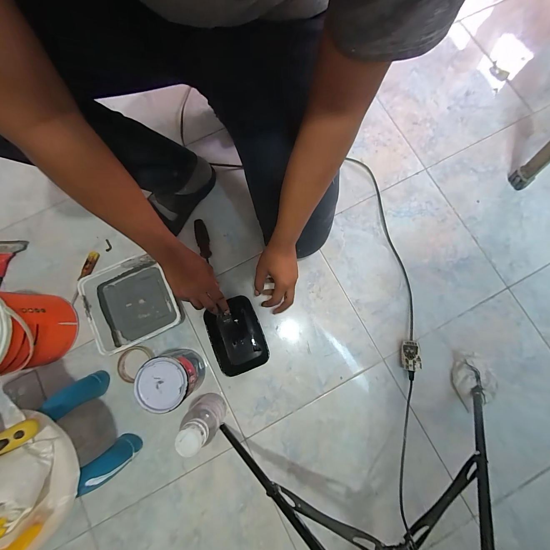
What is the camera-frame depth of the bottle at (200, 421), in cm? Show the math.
Opposite edges: (216, 394), (184, 457)
Physical span across the line of sight ~ 15.1 cm
Span in pixels = sqrt((216 - 184)**2 + (457 - 394)**2) = 71 px
Focal length ~ 250 px
Distance = focal length * physical span / span in pixels = 250 * 15.1 / 71 = 53.2 cm
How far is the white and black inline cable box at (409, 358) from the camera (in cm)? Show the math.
Opposite edges: (405, 340), (412, 380)
Physical span across the line of sight ~ 9.9 cm
Span in pixels = sqrt((412 - 405)**2 + (380 - 340)**2) = 41 px
Distance = focal length * physical span / span in pixels = 250 * 9.9 / 41 = 60.4 cm
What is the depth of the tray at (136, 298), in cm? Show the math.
Opposite edges: (88, 319), (169, 285)
Physical span across the line of sight ~ 22.0 cm
Span in pixels = sqrt((169 - 88)**2 + (319 - 285)**2) = 88 px
Distance = focal length * physical span / span in pixels = 250 * 22.0 / 88 = 62.5 cm
